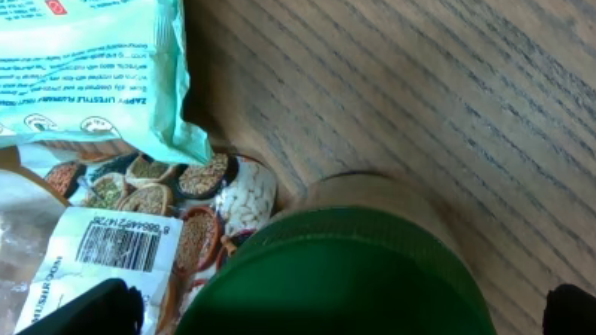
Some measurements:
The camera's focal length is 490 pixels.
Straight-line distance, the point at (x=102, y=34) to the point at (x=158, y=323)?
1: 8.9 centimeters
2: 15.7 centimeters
1
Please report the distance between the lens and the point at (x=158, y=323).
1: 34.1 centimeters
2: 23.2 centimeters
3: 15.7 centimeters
3
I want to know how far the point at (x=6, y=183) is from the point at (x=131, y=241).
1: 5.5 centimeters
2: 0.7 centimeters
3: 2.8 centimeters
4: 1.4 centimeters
1
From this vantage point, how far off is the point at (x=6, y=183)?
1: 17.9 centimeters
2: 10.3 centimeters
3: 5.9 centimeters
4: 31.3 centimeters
1
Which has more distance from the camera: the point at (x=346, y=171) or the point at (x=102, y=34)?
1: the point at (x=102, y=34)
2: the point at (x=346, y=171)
2
